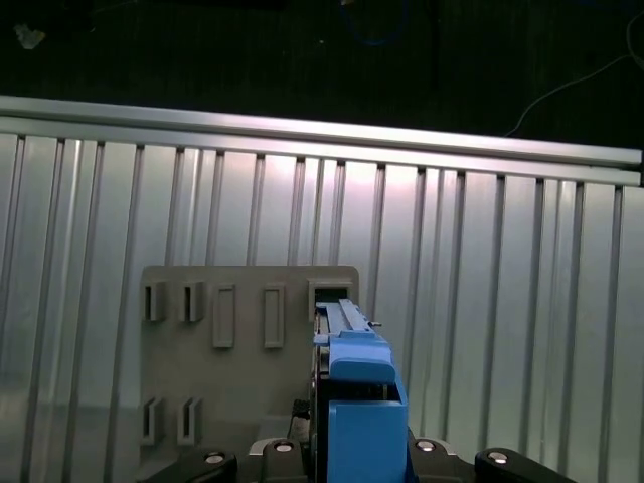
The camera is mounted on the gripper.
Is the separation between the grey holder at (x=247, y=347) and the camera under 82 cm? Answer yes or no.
Yes.

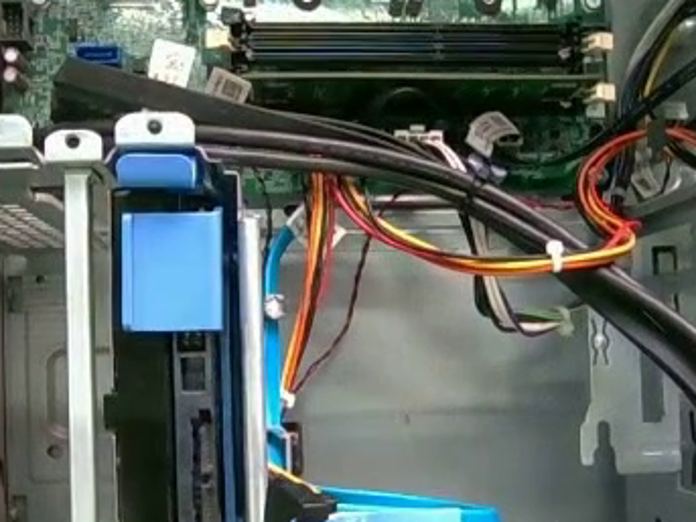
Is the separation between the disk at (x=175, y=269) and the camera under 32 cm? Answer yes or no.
Yes.

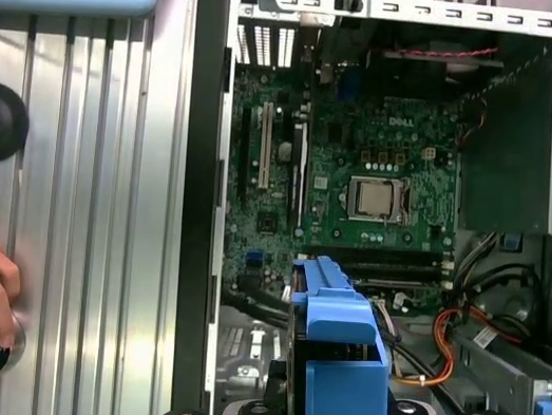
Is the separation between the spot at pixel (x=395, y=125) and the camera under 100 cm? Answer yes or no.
Yes.

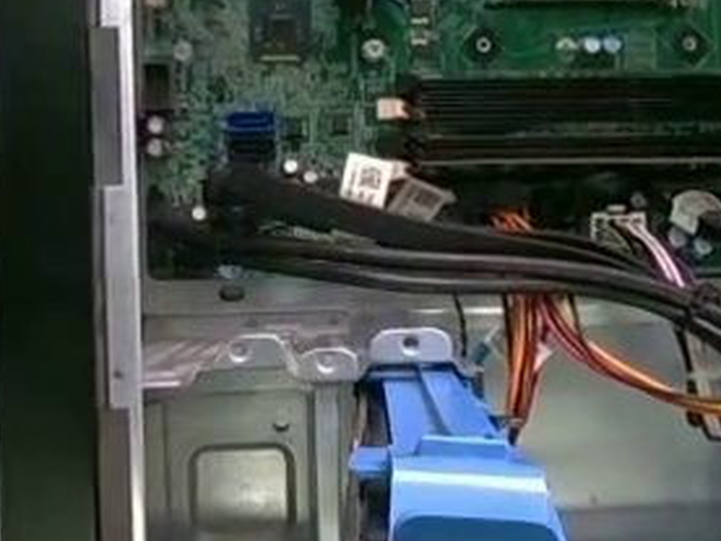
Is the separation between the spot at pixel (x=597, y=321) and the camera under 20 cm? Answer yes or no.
No.

